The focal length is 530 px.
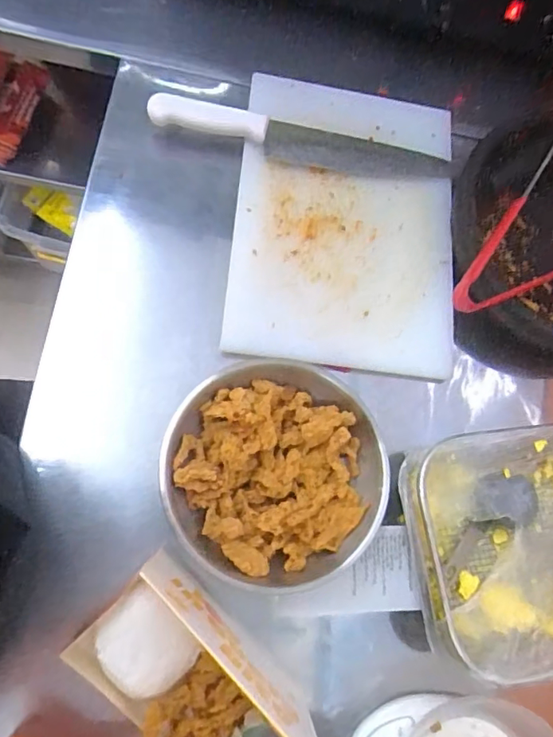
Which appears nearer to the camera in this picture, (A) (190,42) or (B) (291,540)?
(B) (291,540)

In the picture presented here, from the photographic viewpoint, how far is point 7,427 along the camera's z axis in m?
0.478

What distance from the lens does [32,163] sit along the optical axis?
0.934m

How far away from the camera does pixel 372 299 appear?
1.878 feet

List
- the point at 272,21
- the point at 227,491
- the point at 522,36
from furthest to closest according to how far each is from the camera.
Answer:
the point at 272,21 → the point at 522,36 → the point at 227,491

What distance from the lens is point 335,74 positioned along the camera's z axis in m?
0.747

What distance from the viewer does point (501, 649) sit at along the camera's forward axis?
0.455m

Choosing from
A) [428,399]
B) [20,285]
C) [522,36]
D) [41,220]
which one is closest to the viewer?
[428,399]

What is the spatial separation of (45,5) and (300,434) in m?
0.680

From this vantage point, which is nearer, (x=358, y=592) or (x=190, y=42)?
(x=358, y=592)

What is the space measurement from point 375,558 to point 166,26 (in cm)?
73.3

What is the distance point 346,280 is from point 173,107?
0.880 ft

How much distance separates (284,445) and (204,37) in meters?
0.607

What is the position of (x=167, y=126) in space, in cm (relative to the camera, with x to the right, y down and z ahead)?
(-12.5, -27.9, 60.9)

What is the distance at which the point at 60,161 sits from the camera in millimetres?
952

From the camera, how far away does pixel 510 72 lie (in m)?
0.695

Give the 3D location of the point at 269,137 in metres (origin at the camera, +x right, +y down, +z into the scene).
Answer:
(-0.008, -0.261, 0.596)

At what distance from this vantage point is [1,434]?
0.463 m

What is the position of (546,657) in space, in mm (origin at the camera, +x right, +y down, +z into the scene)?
(231, 248, 454)

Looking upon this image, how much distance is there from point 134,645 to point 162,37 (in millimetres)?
751

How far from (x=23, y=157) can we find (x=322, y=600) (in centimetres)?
87.8

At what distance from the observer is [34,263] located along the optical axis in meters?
1.279

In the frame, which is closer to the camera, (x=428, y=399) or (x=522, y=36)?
(x=428, y=399)
